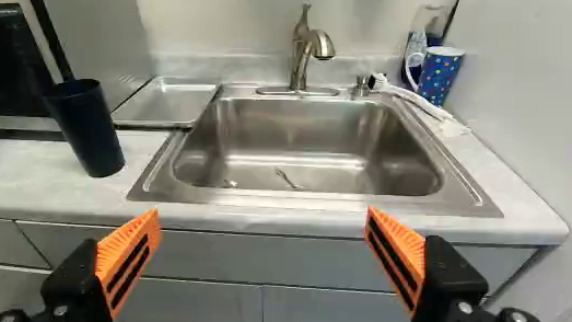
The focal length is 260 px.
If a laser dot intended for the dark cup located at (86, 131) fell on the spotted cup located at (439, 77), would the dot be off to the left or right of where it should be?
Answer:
right
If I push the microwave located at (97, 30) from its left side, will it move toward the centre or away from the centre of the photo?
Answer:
toward the centre
